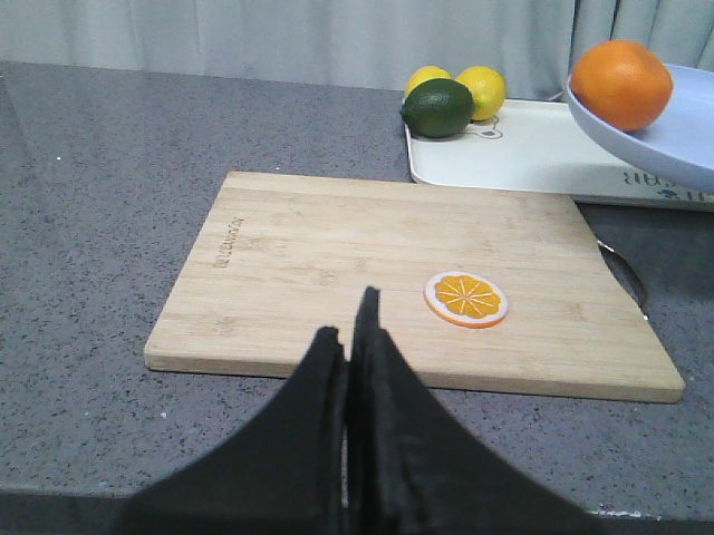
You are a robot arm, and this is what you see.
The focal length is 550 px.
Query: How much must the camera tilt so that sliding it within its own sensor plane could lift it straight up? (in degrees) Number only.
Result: 37
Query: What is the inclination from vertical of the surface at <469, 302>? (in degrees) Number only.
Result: 89
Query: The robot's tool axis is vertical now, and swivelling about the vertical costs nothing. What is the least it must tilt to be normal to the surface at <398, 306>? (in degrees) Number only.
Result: 0
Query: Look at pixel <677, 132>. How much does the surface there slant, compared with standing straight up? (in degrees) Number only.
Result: 81
